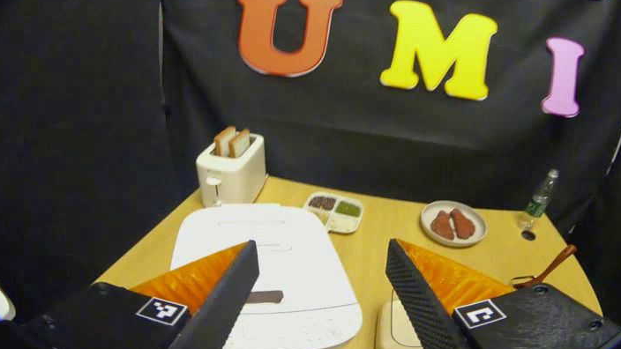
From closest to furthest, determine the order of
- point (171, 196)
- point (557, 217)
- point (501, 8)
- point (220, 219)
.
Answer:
point (220, 219) < point (501, 8) < point (557, 217) < point (171, 196)

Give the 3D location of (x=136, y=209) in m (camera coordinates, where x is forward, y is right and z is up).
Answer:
(0.846, -0.605, -0.165)

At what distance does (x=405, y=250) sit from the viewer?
5.35 inches

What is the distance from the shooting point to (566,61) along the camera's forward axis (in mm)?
534

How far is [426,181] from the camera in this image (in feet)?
2.756

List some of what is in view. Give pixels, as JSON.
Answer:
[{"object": "closed rice cooker", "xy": [268, 285]}]

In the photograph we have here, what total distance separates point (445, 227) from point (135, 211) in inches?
37.94

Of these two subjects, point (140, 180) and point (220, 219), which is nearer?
point (220, 219)

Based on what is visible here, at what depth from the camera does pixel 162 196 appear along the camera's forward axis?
3.094ft

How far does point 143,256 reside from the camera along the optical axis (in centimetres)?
49.6

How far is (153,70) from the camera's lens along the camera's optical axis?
0.735 metres

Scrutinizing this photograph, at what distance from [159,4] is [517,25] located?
1121 mm

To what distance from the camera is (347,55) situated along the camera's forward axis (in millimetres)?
705

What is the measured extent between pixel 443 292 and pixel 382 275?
476 millimetres

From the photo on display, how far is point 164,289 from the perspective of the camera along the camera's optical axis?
9.7 cm

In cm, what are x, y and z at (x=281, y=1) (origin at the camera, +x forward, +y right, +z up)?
(64.5, -9.2, 54.2)

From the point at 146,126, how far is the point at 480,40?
42.25 inches
